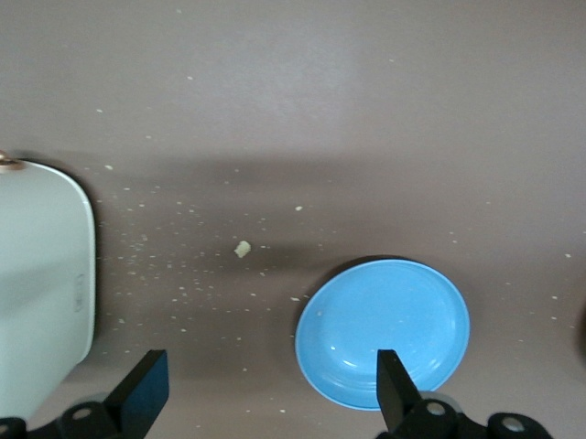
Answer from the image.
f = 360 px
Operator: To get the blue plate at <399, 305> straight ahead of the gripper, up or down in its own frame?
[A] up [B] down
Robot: B
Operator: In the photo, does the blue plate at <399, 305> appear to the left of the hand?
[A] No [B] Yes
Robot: A
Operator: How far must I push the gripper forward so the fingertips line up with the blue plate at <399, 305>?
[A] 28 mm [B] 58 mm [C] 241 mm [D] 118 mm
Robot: C
